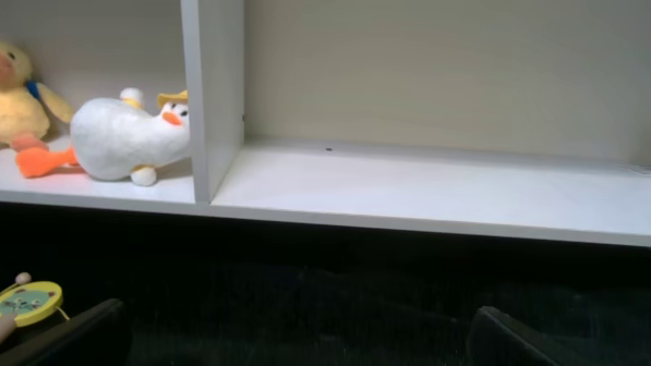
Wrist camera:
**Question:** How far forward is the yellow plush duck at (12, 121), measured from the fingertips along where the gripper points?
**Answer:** 294 mm

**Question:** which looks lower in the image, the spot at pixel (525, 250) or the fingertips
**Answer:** The fingertips

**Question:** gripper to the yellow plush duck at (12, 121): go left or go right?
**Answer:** Left

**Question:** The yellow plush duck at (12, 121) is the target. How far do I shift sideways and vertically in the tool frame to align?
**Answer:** Left 313 mm, down 32 mm

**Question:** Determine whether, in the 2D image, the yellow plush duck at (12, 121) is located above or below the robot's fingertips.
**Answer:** Above

